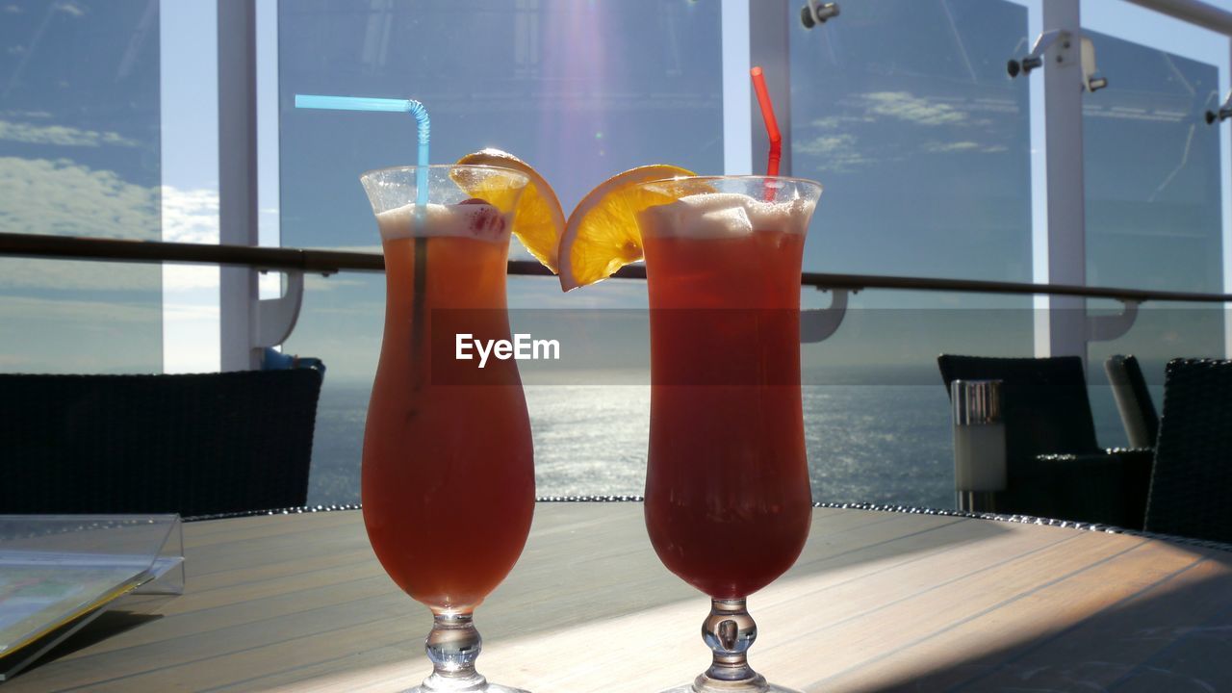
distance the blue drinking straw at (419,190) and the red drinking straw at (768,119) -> The actual distance between the blue drinking straw at (419,190) and the red drinking straw at (768,119) is close to 13.4 cm.
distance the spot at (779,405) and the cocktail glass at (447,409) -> The actual distance between the spot at (779,405) and the cocktail glass at (447,409) is close to 11.6 cm.
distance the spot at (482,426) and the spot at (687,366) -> The actual distance between the spot at (482,426) and the spot at (687,366) is close to 7.7 cm.
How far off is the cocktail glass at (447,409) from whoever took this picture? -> The z-distance from the camera to the cocktail glass at (447,409) is 46.6 cm.
